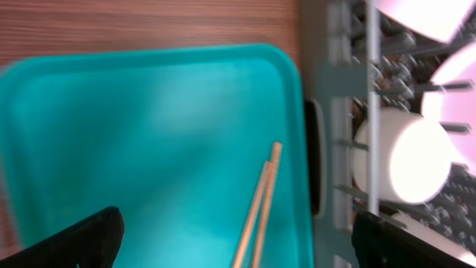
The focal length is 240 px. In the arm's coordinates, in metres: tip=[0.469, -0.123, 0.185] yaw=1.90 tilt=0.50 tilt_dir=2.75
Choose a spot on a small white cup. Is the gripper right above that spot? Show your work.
Small white cup: at (417, 149)
Going straight down, the gripper lands at: (181, 150)
Gap right in the picture ≈ 0.239 m
Gap up in the picture ≈ 0.006 m
Picture right, in the arm's axes = (cos(yaw), sin(yaw)) = (cos(1.90), sin(1.90)) = (-0.323, 0.946)
Picture up, in the arm's axes = (-sin(yaw), cos(yaw)) = (-0.946, -0.323)
Move = gap right * picture right + gap up * picture up = 0.239 * (-0.323, 0.946) + 0.006 * (-0.946, -0.323) = (-0.083, 0.224) m
New position = tip + move = (0.469, -0.123) + (-0.083, 0.224) = (0.386, 0.101) m
Distance to move = sqrt((-0.083)^2 + 0.224^2) = 0.239 m
Lined up (within 0.02 m)? 0.239 >= 0.02, so no
